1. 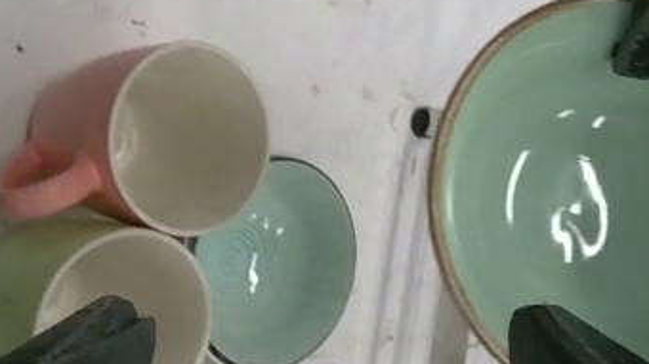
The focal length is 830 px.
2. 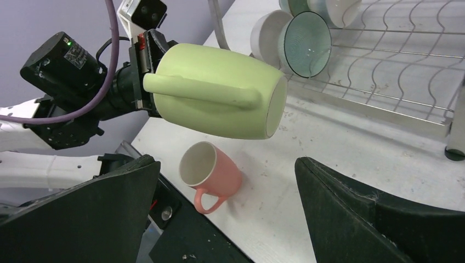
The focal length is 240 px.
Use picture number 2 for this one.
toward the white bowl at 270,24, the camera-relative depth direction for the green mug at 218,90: farther
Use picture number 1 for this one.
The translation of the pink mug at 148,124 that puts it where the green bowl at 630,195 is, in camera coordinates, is 191mm to the right, 36mm down and 151mm back.
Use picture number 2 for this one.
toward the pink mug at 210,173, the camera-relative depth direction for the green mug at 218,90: farther
